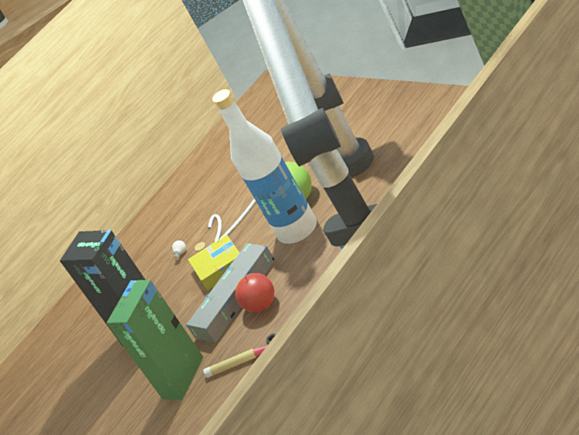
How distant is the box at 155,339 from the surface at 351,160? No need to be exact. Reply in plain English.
Just about 0.5 m.

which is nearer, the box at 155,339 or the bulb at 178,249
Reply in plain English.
The box sits closer.

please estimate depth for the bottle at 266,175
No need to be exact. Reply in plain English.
About 2.1 m from the camera.

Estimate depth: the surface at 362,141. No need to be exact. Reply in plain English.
Looks like 2.3 m.

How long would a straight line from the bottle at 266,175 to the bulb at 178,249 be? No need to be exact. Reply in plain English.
Somewhere around 0.3 m.

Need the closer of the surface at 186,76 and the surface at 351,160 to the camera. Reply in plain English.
The surface at 351,160 sits closer.

